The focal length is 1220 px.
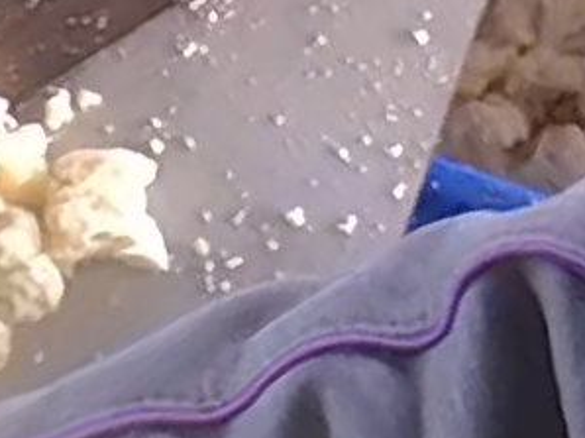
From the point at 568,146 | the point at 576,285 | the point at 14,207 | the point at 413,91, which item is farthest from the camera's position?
the point at 568,146

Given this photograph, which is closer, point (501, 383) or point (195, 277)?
point (501, 383)

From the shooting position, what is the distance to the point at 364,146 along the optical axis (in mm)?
446

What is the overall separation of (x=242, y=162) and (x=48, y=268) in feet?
0.27

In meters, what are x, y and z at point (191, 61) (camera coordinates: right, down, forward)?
(-0.038, -0.059, 0.455)

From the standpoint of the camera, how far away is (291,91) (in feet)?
1.49

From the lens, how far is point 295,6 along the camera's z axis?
1.529 ft

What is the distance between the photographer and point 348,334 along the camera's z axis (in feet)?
0.79

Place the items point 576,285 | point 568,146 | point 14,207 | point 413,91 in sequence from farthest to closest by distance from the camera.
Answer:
point 568,146, point 413,91, point 14,207, point 576,285

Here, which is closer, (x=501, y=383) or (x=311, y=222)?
(x=501, y=383)

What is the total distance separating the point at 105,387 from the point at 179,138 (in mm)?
192

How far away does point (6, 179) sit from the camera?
0.41m

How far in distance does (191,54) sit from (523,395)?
0.842 ft

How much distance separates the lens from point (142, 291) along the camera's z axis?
1.355 ft

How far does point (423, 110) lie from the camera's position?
1.480 ft

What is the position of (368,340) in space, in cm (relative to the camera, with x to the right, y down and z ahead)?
(1.4, 2.4, 24.1)

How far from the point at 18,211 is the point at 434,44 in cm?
16.9

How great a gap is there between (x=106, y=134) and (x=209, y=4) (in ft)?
0.22

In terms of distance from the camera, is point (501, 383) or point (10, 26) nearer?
point (501, 383)

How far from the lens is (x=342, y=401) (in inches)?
9.29

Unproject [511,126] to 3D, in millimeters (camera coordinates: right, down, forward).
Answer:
(108, -46, 614)

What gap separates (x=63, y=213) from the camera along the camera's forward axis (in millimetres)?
403

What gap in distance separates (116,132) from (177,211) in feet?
0.13
